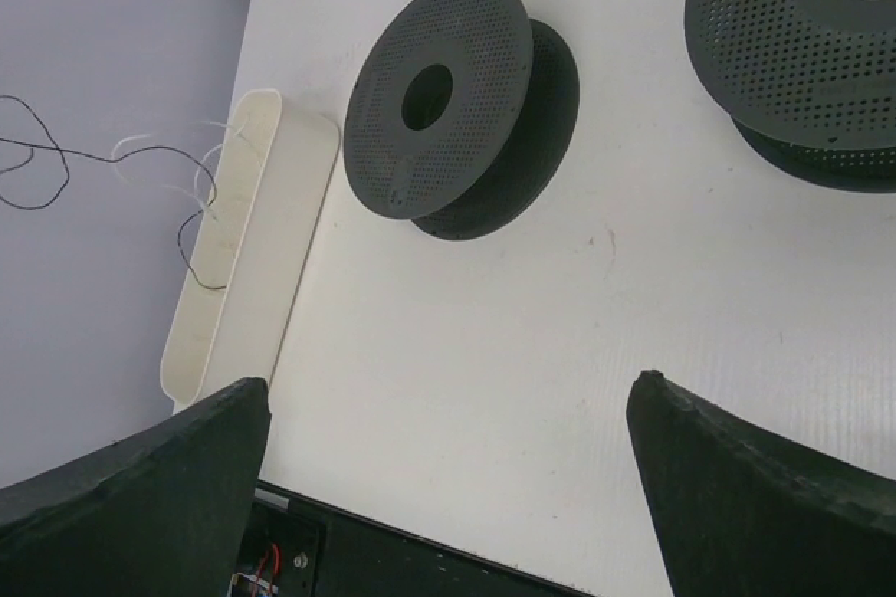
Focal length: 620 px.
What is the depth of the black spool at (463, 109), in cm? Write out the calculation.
Actual size ≈ 17.5 cm
Edges: (409, 219), (518, 1)
Size in pixels = √((518 − 409)² + (219 − 1)²) = 244 px
Distance from the camera = focal length × actual size / size in pixels = 620 × 17.5 / 244 = 44.5 cm
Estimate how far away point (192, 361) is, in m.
0.699
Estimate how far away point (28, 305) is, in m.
0.757
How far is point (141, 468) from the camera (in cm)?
8.9
